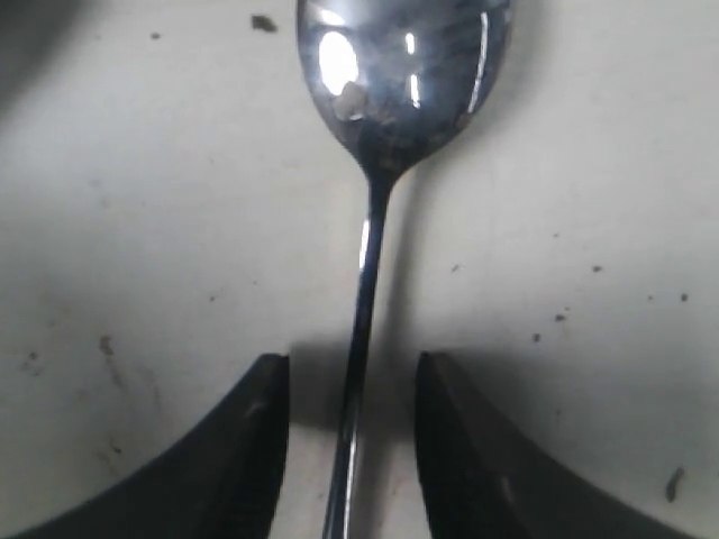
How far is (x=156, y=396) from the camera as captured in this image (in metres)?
0.130

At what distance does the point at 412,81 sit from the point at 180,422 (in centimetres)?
9.4

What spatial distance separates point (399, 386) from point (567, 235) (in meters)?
0.049

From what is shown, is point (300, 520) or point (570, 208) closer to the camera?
point (570, 208)

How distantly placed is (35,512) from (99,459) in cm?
2.5

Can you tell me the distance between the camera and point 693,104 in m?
0.105

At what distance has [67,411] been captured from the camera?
133 millimetres

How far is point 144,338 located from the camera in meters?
0.127

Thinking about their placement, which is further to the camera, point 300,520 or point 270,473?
point 300,520

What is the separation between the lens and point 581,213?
11.1 cm

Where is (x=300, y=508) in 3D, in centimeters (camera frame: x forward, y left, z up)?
(13.3, 1.4, -6.3)

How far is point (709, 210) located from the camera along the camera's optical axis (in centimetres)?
10.9

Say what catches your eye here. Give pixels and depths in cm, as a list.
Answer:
- thin shiny silver spoon [376,192]: 10.6 cm

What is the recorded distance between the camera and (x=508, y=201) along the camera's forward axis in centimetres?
11.2

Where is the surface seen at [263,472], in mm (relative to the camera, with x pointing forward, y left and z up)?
(91, 15, -37)

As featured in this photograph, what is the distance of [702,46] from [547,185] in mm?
37

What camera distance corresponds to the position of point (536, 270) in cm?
11.5
